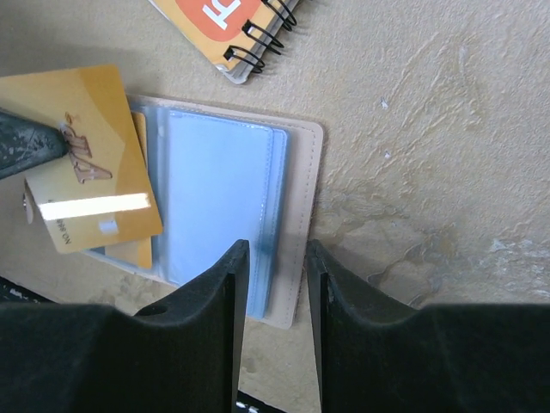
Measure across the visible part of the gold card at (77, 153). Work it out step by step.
True span ≈ 8.7 cm
Endpoints: (54, 71), (103, 245)
Span in pixels = sqrt((103 - 54)^2 + (245 - 71)^2) = 181 px
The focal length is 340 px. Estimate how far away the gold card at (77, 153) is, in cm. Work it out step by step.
Depth = focal length * true span / span in pixels = 340 * 8.7 / 181 = 16.3 cm
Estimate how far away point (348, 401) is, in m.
0.070
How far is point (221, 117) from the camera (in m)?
0.155
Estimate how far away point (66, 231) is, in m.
0.175
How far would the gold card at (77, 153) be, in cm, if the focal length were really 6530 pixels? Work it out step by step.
Depth = focal length * true span / span in pixels = 6530 * 8.7 / 181 = 313.9 cm
